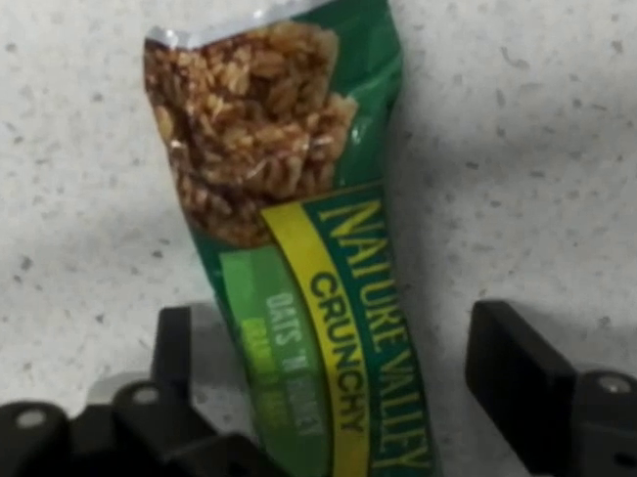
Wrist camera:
### Is the point at (113, 120) at less than 0.08 m from the camera?
Nope

### What distance separates the chocolate bar @ (294, 214) from the point at (85, 437) in m?
0.057 m

### Camera distance of the chocolate bar @ (294, 214) in m?
0.139 m

### How far does the camera sit from the point at (523, 179) in m?
0.165 m

### Could you check which is nearer to the camera, the point at (85, 437) or the point at (623, 148)?
The point at (85, 437)

### Work out how far the point at (625, 225) is from the camera's viewpoint. Measure in m.
0.169 m

### the depth at the point at (209, 151) in m?
0.140 m

### distance camera the point at (338, 304)
Measure in m.
0.142 m

